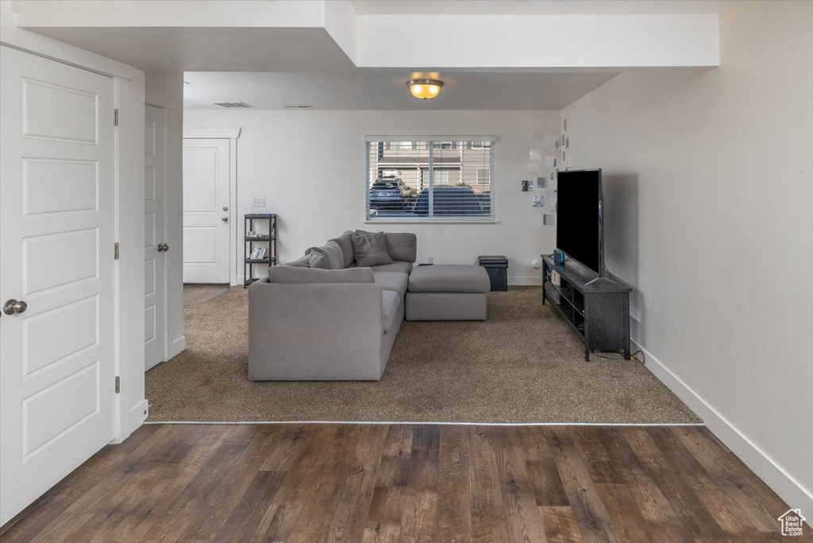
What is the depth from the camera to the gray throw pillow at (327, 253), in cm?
513.7
